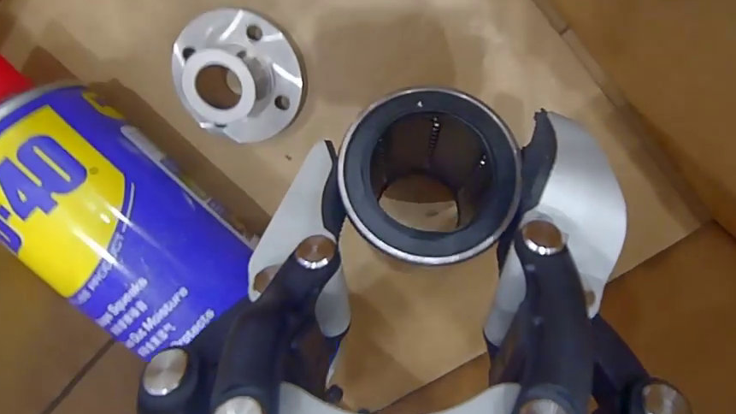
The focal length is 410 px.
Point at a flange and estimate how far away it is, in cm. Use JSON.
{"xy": [238, 73], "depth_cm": 15.2}
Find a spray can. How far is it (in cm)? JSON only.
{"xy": [67, 216], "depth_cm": 13.7}
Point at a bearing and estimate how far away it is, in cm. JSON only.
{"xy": [392, 236], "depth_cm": 9.9}
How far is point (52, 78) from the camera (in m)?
0.18
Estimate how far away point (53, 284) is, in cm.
14.5
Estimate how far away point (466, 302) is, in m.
0.21
